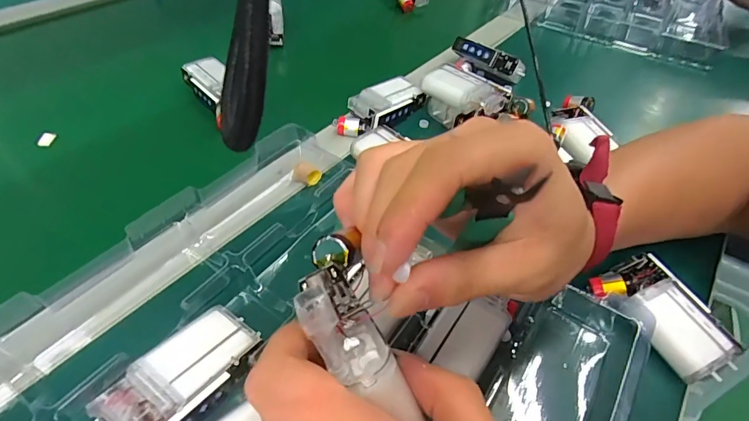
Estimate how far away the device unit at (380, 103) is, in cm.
41.9
